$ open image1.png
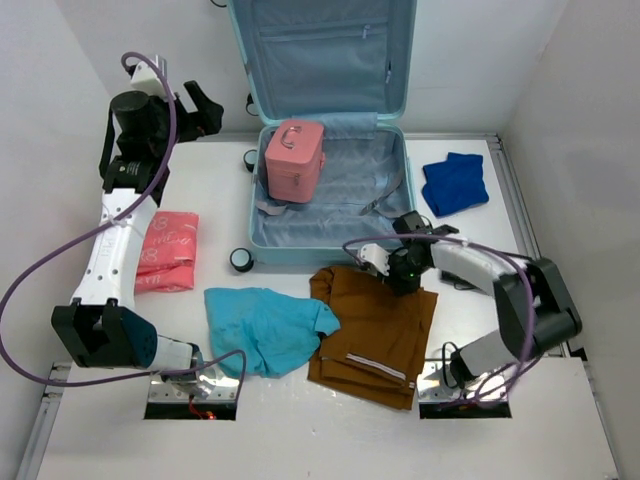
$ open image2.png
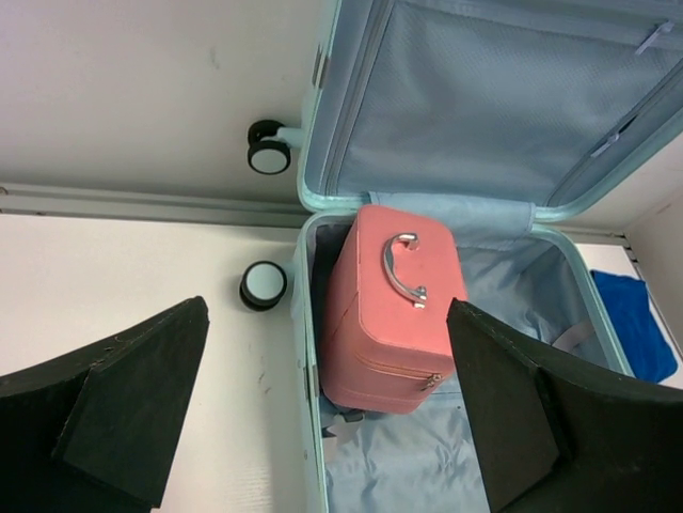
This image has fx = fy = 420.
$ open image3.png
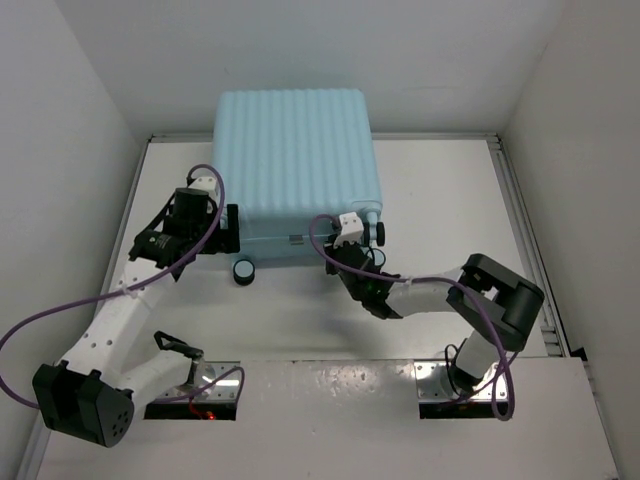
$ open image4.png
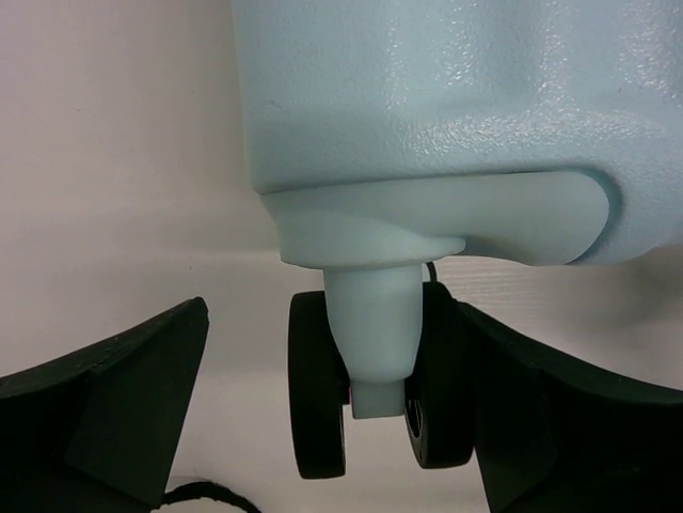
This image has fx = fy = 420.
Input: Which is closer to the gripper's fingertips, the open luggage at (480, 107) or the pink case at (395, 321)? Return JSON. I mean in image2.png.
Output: {"result": "pink case"}
